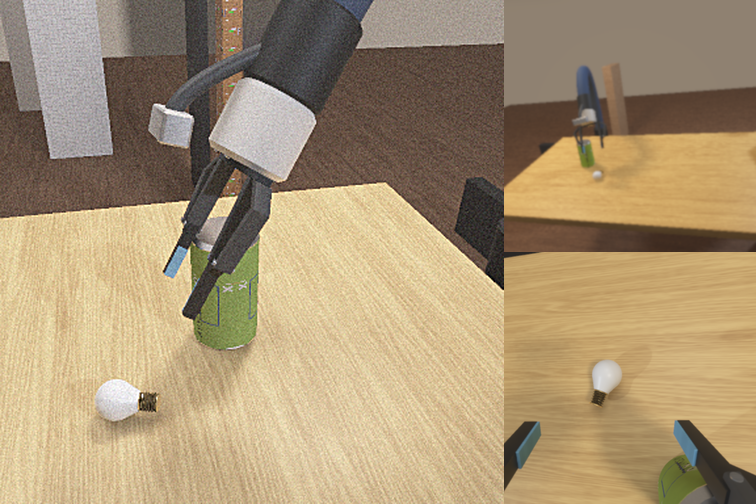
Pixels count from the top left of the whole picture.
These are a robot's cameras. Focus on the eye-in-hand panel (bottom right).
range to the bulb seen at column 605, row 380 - 20.5 cm
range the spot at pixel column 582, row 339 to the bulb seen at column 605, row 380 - 8.5 cm
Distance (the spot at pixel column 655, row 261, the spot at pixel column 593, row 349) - 15.5 cm
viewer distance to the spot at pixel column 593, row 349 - 25.2 cm
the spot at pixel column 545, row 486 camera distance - 21.2 cm
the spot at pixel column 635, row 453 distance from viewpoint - 21.2 cm
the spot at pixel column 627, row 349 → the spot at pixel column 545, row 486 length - 18.8 cm
